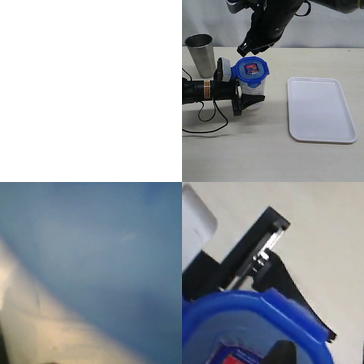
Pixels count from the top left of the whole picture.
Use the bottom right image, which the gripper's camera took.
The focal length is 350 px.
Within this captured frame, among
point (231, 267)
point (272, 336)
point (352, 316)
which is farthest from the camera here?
point (352, 316)

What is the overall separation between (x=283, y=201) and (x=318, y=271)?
0.086m

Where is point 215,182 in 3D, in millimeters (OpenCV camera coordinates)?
(-59, -95, 386)

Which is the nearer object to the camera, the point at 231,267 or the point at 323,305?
the point at 231,267

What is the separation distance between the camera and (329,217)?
382 millimetres

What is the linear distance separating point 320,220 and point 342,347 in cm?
13.7

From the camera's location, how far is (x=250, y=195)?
385 mm

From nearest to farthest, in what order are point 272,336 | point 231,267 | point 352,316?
point 272,336
point 231,267
point 352,316

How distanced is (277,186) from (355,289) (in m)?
0.139

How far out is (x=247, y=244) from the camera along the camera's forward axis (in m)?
0.225

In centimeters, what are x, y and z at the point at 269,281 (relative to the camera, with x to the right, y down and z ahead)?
(-0.2, 0.5, 22.3)

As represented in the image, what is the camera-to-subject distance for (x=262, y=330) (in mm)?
168

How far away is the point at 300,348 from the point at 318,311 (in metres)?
0.201

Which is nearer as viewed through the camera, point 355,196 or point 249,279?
point 249,279

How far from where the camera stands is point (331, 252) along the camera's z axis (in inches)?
14.68

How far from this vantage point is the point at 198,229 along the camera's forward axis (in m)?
0.175

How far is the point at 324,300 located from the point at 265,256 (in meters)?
0.153

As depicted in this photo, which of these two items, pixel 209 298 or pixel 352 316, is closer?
pixel 209 298

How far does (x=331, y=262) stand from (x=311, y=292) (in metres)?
0.039

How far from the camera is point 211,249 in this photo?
36.9 cm

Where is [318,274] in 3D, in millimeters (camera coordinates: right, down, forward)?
(47, 1, 367)

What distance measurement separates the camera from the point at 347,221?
0.382 m

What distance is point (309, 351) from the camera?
0.520 feet
